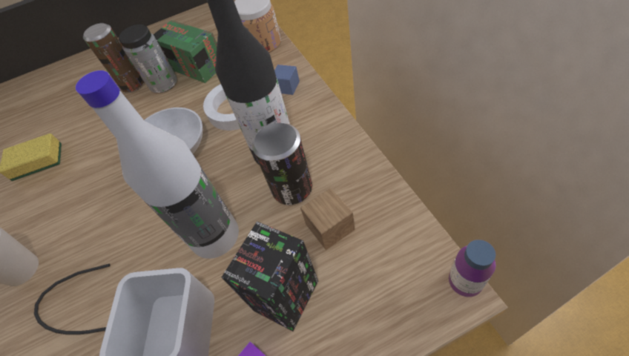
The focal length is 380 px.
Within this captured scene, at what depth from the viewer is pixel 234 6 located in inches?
17.18

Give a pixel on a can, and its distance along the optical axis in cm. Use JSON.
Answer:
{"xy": [113, 57], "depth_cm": 73.0}

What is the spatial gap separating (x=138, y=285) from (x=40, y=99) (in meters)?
0.602

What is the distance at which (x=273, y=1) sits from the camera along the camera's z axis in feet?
8.605

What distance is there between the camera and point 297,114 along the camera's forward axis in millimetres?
697

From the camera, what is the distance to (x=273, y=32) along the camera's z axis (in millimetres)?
784

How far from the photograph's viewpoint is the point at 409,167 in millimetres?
1319

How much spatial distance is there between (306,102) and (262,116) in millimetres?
193

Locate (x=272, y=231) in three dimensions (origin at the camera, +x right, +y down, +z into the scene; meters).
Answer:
(-0.046, 0.059, 0.420)

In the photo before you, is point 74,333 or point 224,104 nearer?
point 74,333

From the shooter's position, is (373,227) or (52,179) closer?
(373,227)

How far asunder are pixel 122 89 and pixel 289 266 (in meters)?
0.613

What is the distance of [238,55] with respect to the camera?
465 mm

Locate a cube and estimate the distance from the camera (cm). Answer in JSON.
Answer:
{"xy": [328, 218], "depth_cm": 50.5}

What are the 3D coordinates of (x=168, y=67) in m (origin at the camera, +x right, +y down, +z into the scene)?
(-0.294, -0.222, 0.764)

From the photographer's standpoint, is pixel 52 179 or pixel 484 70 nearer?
pixel 52 179

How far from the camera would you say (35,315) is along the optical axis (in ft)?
1.758

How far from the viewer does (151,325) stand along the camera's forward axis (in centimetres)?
50.6

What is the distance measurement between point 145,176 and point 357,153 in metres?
0.341
